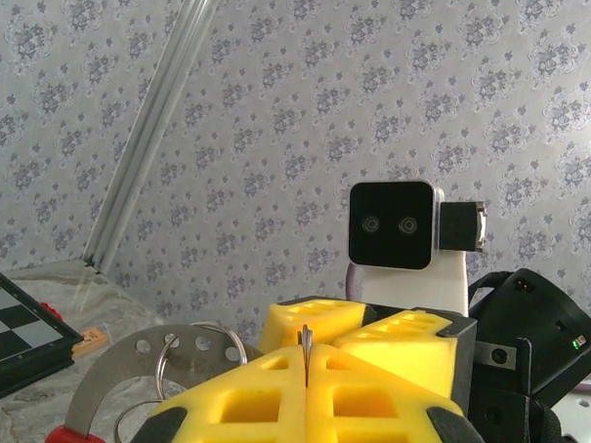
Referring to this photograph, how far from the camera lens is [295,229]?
2.328 ft

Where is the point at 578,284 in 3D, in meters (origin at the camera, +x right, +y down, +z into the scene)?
(0.438, 0.097, 0.581)

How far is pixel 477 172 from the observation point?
0.615 meters

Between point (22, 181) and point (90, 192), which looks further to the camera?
point (90, 192)

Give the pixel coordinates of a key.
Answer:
(91,340)

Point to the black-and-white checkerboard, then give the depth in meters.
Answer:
(11, 332), 0.463 meters

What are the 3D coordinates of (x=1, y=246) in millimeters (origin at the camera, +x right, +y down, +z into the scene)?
(-480, 41, 623)

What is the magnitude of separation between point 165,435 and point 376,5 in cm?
73.0

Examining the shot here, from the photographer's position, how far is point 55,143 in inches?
24.56

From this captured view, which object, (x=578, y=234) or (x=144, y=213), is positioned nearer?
(x=578, y=234)

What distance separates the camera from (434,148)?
633mm

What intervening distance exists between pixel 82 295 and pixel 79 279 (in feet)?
0.165

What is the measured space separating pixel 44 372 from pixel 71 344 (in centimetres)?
4.1

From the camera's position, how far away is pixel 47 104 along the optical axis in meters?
0.580

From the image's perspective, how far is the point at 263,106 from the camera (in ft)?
2.348

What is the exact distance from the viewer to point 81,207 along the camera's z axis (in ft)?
2.422

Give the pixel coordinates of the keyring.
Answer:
[128,366]

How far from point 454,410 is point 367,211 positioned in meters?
0.133

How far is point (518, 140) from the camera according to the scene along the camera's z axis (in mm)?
596

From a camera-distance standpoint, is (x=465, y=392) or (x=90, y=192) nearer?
(x=465, y=392)
